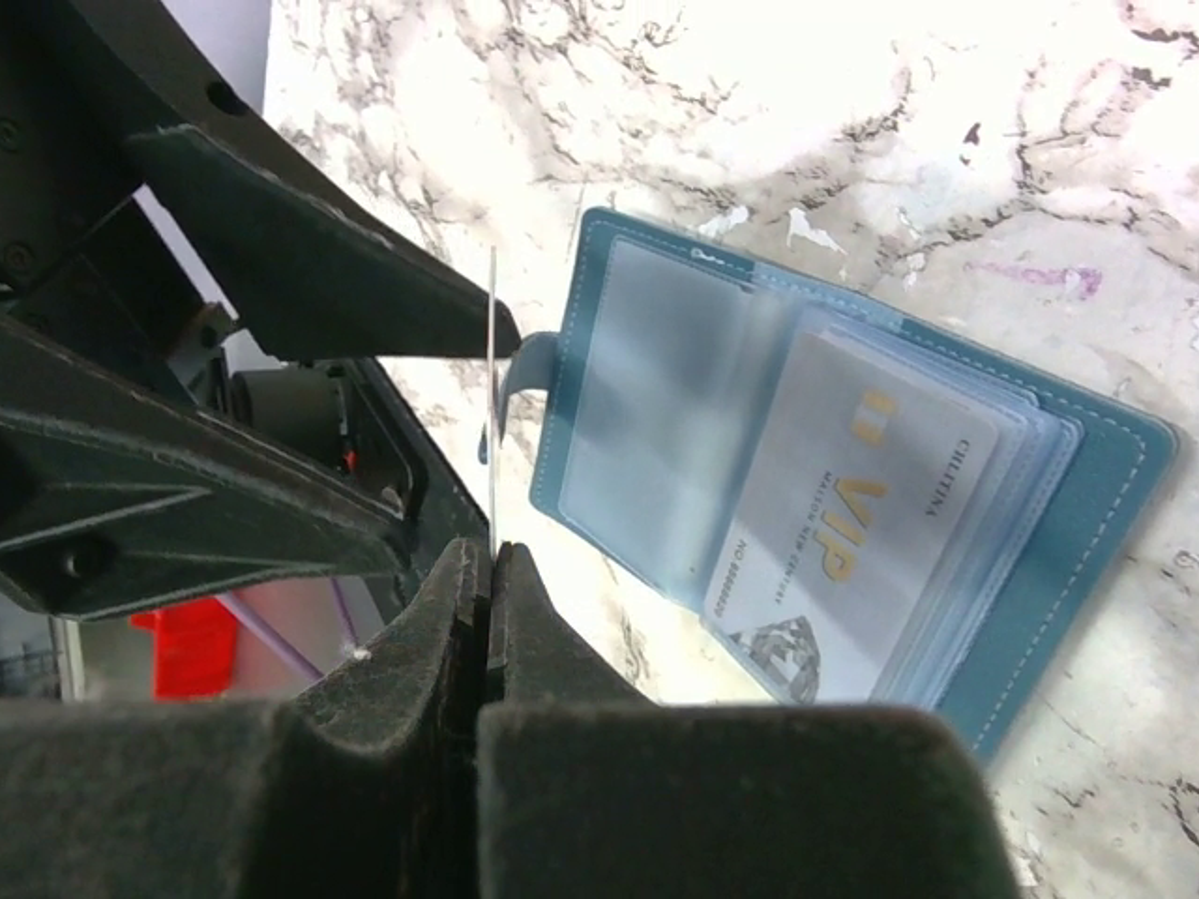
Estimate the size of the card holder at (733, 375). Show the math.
Real span ≈ 16.3 cm
Edges: (511, 367), (1080, 606)
Span in the image = sqrt((1080 - 511)^2 + (606 - 367)^2) = 617 px
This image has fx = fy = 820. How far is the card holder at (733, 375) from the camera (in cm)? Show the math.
Depth = focal length * real span / span in the image = 820 * 16.3 / 617 = 21.7 cm
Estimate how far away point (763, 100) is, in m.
0.213
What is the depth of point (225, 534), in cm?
15.4
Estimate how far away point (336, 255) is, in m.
0.174
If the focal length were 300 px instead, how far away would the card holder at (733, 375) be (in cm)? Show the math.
Depth = focal length * real span / span in the image = 300 * 16.3 / 617 = 7.9 cm
